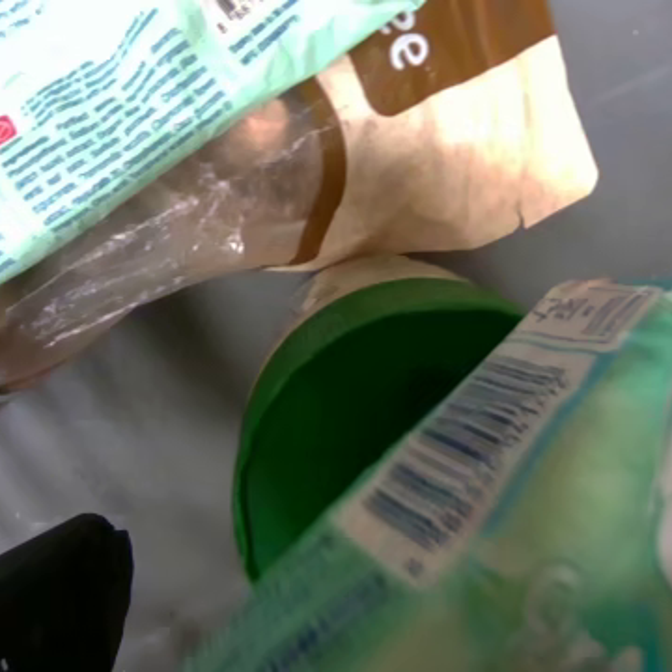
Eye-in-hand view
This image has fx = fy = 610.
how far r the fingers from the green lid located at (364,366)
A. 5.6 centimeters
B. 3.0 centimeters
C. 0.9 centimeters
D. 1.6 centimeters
B. 3.0 centimeters
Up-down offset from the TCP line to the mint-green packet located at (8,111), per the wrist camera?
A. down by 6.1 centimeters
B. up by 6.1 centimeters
B. up by 6.1 centimeters
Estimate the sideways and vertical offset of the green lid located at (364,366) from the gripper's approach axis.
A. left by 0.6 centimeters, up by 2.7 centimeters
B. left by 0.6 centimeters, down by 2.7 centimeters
A. left by 0.6 centimeters, up by 2.7 centimeters
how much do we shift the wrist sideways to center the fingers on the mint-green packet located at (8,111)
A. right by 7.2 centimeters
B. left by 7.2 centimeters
B. left by 7.2 centimeters
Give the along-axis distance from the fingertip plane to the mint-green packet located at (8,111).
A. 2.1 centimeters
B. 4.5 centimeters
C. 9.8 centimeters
B. 4.5 centimeters
